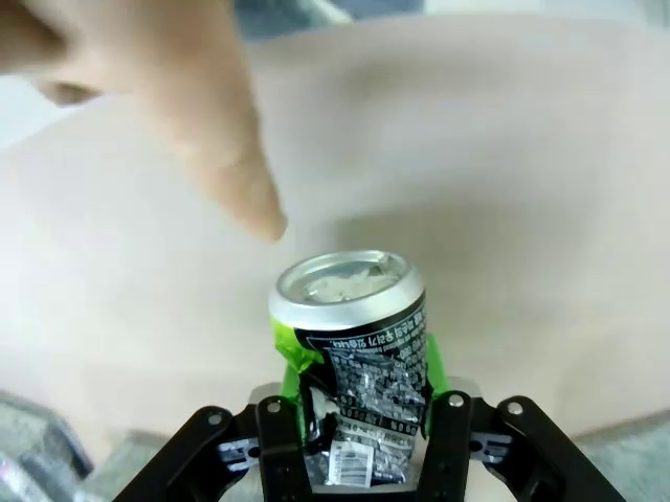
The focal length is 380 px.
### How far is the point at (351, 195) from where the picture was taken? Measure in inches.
7.0 inches

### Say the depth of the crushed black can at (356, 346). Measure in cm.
10.7 centimeters

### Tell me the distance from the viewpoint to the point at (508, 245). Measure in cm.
16.9 centimeters

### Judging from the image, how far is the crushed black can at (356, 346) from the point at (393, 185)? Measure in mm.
90 millimeters

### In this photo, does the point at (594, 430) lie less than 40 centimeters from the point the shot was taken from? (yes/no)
yes

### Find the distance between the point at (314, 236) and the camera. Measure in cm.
18.7 centimeters

